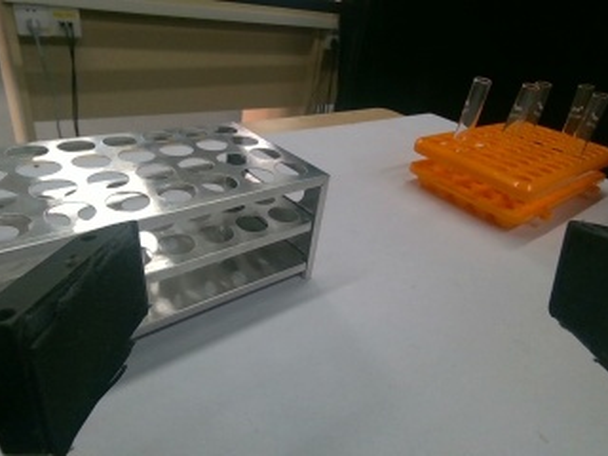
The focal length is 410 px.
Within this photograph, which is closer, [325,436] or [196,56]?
[325,436]

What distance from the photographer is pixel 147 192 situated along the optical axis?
0.625ft

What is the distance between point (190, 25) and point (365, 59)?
2.149 feet

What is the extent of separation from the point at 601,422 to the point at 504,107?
1170 mm

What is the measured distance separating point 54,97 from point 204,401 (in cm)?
150.0

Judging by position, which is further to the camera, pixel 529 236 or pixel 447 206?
pixel 447 206

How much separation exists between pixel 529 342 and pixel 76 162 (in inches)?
10.84

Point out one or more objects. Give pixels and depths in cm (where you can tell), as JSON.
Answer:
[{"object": "orange rack", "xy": [513, 171], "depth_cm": 37.0}, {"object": "metal rack", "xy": [116, 215]}]

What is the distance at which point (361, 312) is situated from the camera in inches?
9.91

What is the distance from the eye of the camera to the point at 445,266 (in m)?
0.31

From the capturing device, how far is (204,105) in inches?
67.21

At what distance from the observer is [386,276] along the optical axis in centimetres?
28.8

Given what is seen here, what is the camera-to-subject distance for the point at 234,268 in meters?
0.23

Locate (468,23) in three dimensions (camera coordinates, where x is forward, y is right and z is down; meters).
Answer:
(1.205, 0.483, -0.601)

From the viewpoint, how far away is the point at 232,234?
223 mm

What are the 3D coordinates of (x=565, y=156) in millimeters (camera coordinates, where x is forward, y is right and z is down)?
(429, 274, -75)

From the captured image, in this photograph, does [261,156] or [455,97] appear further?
[455,97]

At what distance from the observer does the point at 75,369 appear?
0.07 metres
